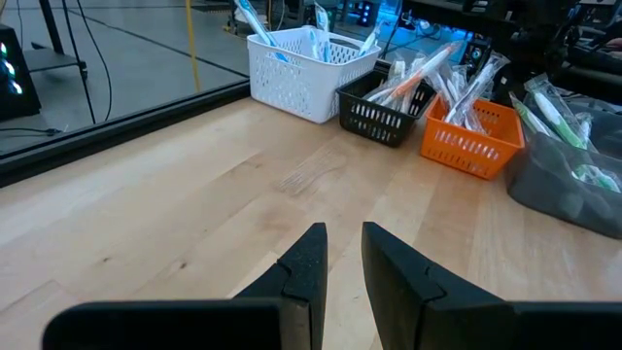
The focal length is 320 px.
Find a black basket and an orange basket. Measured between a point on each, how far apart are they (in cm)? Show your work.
Black basket: pixel (367, 120), depth: about 40.6 cm
Orange basket: pixel (473, 152), depth: about 36.8 cm
Difference in the image plane: about 12.6 cm
Depth difference = 40.6 - 36.8 = 3.8 cm
Total distance = sqrt(difference in the image plane^2 + depth difference^2) = sqrt(12.6^2 + 3.8^2) = 13.2 cm
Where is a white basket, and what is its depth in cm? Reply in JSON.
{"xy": [294, 84], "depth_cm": 41.6}
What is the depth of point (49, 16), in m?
2.346
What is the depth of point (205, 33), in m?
4.164
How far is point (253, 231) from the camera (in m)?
0.255
